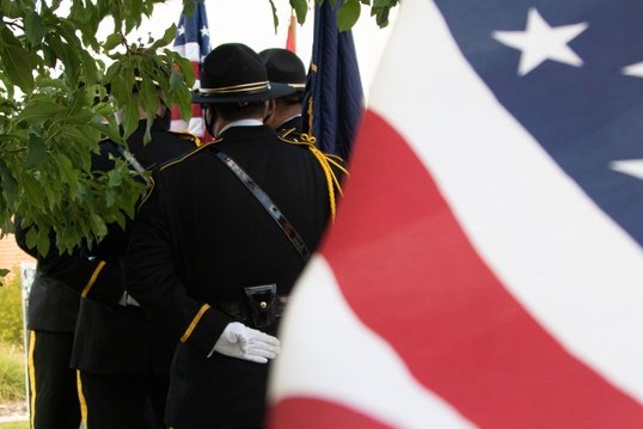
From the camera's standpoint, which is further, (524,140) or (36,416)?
(36,416)

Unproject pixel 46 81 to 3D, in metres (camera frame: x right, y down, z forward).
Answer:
(-0.73, -0.35, 3.15)

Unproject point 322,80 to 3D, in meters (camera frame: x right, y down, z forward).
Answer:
(0.00, -0.65, 5.85)

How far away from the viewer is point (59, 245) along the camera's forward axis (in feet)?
11.8

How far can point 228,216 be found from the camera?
368cm

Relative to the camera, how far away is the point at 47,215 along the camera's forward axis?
3.44 meters

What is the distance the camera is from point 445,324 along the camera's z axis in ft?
3.31

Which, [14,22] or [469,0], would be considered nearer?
[469,0]

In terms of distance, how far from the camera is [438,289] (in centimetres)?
102

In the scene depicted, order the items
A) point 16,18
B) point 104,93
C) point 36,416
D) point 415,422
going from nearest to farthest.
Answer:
point 415,422, point 16,18, point 104,93, point 36,416

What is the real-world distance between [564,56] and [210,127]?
2.91 m

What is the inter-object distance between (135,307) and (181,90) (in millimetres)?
1238

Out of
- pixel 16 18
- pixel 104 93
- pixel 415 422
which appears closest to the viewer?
pixel 415 422

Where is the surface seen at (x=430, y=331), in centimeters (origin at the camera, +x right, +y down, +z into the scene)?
(9, 10, 100)

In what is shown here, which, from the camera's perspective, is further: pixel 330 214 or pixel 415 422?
pixel 330 214

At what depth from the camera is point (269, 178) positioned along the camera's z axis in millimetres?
3748

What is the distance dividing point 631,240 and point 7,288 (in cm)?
1753

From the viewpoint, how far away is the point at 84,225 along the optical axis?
3564 mm

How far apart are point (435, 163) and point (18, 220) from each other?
10.4 ft

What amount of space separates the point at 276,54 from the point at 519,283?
4103mm

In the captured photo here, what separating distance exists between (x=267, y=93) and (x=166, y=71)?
0.59 metres

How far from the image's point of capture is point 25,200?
3135 millimetres

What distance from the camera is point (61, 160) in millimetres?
2917
